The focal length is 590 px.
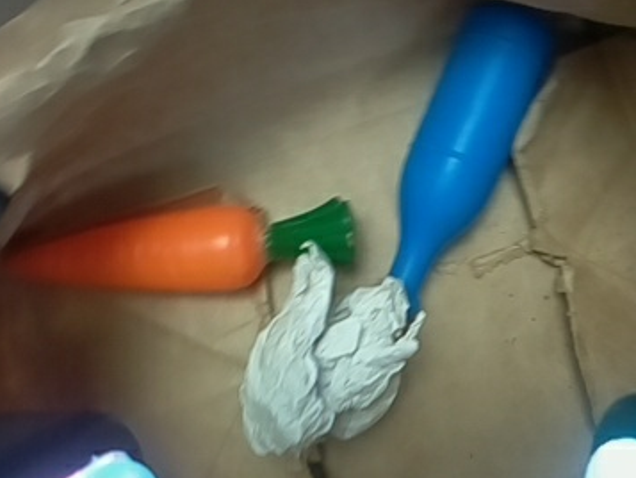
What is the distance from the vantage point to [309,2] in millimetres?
190

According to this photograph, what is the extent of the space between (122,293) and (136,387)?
35 mm

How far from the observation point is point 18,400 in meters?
0.217

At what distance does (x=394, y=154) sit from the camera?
0.218 m

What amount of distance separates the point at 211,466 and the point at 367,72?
0.508 ft

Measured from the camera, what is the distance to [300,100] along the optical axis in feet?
0.716

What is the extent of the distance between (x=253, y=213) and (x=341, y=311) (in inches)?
1.86

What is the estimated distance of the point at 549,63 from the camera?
198mm

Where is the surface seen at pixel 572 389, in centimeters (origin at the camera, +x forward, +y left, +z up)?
(21.0, -9.4, -5.6)

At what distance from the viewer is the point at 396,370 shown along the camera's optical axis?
16.7 centimetres

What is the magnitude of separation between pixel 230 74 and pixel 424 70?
2.81 inches

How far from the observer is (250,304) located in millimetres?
215

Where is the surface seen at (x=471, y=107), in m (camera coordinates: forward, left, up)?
(0.193, -0.051, 0.044)

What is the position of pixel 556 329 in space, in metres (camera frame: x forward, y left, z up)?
(0.212, -0.088, -0.033)

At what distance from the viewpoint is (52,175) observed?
206mm

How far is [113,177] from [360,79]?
9.8cm

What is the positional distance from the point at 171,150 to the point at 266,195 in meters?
0.038

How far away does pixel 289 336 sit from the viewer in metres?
0.171
